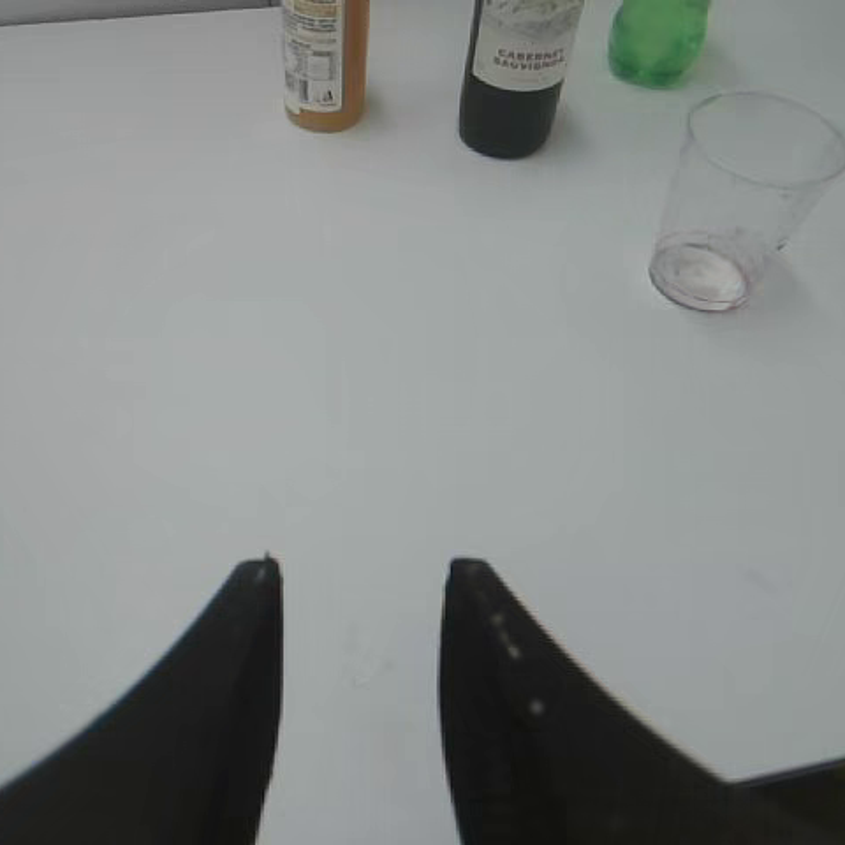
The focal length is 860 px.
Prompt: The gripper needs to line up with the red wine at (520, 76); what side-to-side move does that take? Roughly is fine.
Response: Probably 9cm right.

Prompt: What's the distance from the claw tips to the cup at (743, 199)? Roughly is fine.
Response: I estimate 34cm.

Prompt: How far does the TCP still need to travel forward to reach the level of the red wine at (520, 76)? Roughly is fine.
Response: 40cm forward.

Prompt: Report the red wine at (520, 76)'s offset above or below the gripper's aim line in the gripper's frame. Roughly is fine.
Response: It's 7cm up.

